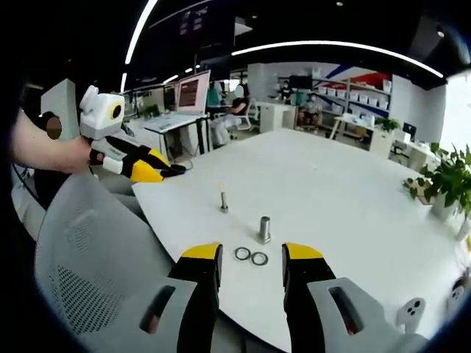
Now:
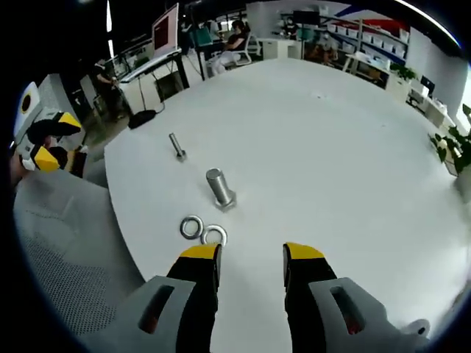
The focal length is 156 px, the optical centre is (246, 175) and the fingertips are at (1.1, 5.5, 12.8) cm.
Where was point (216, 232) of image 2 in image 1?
[260, 256]
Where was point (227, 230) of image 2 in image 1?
[267, 254]
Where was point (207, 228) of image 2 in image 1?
[254, 254]
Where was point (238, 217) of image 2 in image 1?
[272, 247]
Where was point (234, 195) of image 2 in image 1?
[269, 235]
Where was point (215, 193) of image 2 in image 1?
[260, 233]
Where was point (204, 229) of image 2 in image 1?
[252, 255]
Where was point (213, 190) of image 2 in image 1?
[261, 230]
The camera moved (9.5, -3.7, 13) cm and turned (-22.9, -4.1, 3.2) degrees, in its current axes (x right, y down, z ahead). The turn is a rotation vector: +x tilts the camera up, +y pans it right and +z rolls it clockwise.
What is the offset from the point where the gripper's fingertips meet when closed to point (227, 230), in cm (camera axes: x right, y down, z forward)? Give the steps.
In image 1: (267, 254)
Lens distortion: too large to triangulate
Depth by eye ~ 19.2 cm
Right of the camera ~ -2.5 cm
Down from the camera ~ 7.1 cm
From the fingertips = (right, down, depth) - fingertips = (-2.5, 7.1, 19.2) - (1.1, 5.5, 12.8) = (-3.6, 1.6, 6.4) cm
Would closing now pinch that exact spot? no
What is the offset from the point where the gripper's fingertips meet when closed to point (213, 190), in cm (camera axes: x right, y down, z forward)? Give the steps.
In image 1: (261, 230)
Lens distortion: small
Corrected for the turn = (261, 230) rotated by (22.9, 4.1, -3.2) degrees = (273, 165)
Parallax in x = 273 - 213 = 60 px
Pixels from centre = 273 - 246 = 27 px
Depth = (focal length * move right - pixels from centre * move ahead) / parallax = (156 * 9.5 - 27 * 13) / 60 = (1482 - 351) / 60 = 1131 / 60 = 18.9 cm
Right of the camera = (x - centre x) * depth / focal length = (213 - 246) * 18.9 / 156 = -4.0 cm
Down from the camera = (y - centre y) * depth / focal length = (190 - 175) * 18.9 / 156 = 1.8 cm
From the fingertips = (right, down, depth) - fingertips = (-4.0, 1.8, 18.9) - (1.1, 5.5, 12.8) = (-5.1, -3.7, 6.1) cm
Would closing now pinch that exact spot? no
